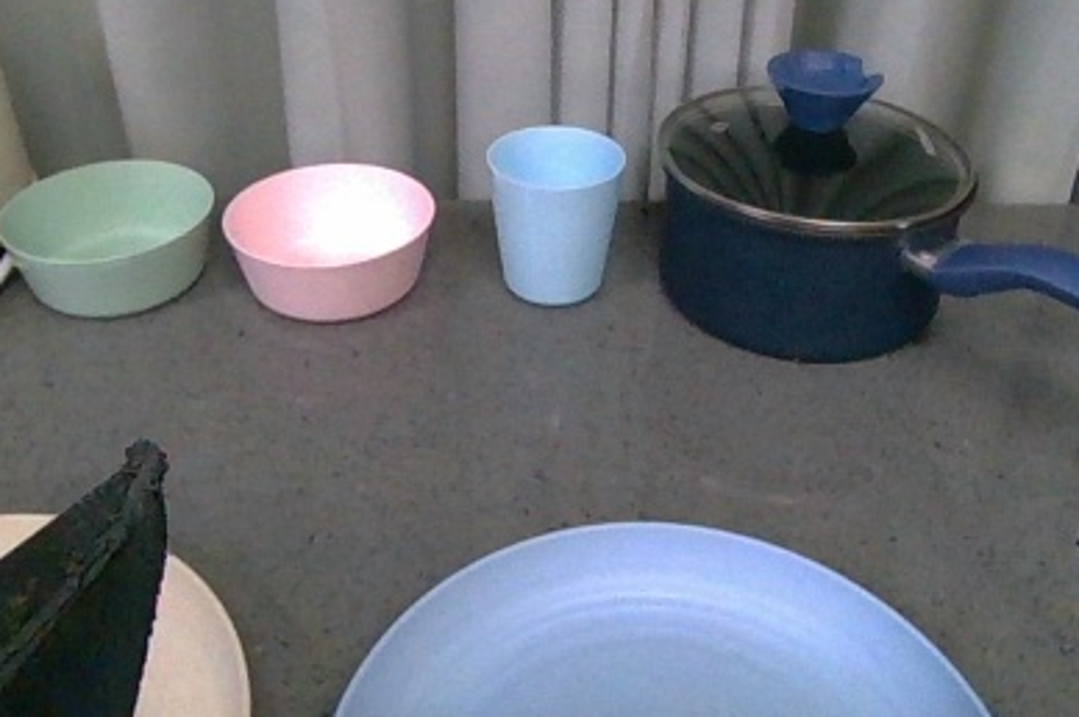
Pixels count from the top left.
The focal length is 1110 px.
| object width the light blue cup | 64 mm |
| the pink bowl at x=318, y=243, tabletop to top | 43 mm |
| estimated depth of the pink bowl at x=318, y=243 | 655 mm |
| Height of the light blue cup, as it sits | 79 mm |
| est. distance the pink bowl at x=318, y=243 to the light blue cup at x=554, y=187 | 143 mm |
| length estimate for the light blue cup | 103 mm |
